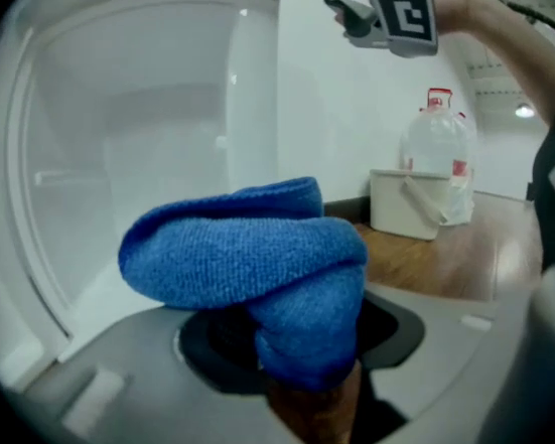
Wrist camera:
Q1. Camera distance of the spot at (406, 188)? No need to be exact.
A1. around 32 centimetres

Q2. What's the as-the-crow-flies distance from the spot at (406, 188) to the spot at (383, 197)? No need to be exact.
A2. around 7 centimetres

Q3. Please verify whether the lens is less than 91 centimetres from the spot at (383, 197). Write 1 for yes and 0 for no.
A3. 1

